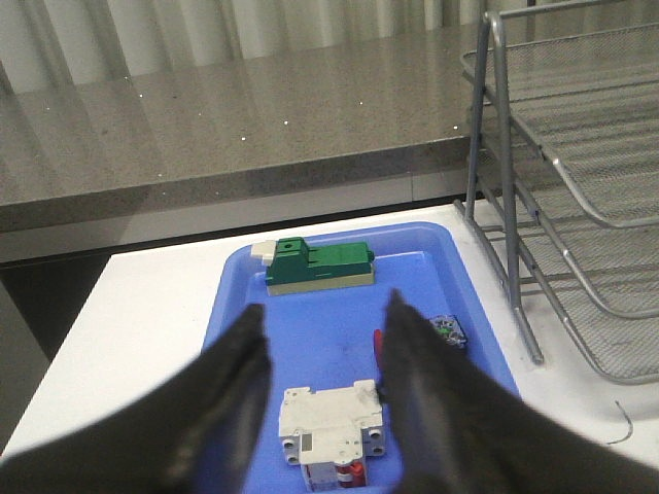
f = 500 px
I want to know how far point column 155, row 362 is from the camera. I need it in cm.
51 cm

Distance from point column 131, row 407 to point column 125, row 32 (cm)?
123 cm

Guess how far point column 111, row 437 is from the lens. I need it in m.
0.07 m

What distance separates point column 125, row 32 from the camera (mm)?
1139 mm

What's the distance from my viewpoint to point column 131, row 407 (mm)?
75 mm

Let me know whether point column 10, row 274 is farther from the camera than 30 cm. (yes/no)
yes

